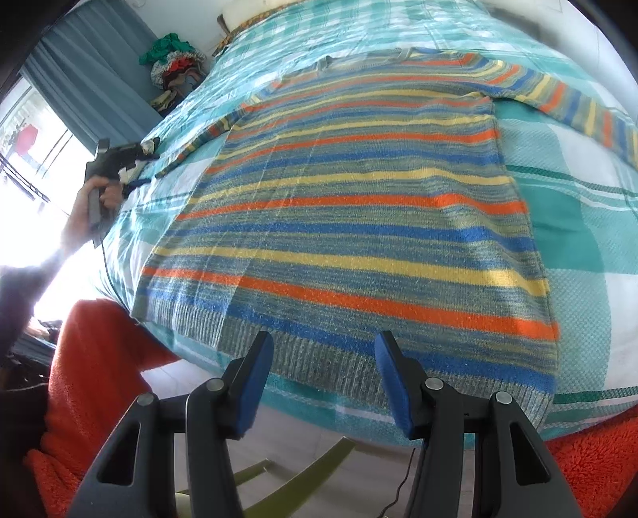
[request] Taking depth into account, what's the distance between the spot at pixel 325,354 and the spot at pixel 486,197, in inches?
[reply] 5.8 inches
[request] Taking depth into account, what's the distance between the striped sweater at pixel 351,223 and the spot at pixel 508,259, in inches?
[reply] 4.2 inches
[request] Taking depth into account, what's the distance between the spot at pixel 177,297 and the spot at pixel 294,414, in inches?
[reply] 5.9 inches
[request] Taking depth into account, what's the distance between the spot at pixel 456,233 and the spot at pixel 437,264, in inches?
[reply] 1.0 inches
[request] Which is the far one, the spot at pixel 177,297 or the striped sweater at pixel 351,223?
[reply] The spot at pixel 177,297
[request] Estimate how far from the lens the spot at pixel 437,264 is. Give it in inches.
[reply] 5.2 inches
